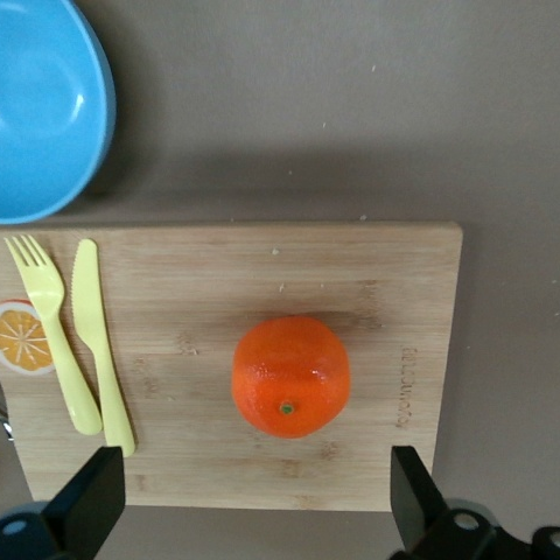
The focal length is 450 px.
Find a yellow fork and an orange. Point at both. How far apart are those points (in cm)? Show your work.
Yellow fork: at (50, 326), depth: about 30.2 cm
Orange: at (292, 377), depth: about 25.4 cm
Gap across the image: about 16.3 cm
Depth gap = 30.2 - 25.4 = 4.8 cm
Straight-line distance = sqrt(gap across the image^2 + depth gap^2) = sqrt(16.3^2 + 4.8^2) = 17.0 cm
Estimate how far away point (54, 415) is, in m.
0.342
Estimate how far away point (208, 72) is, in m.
0.260
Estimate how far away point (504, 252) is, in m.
0.293
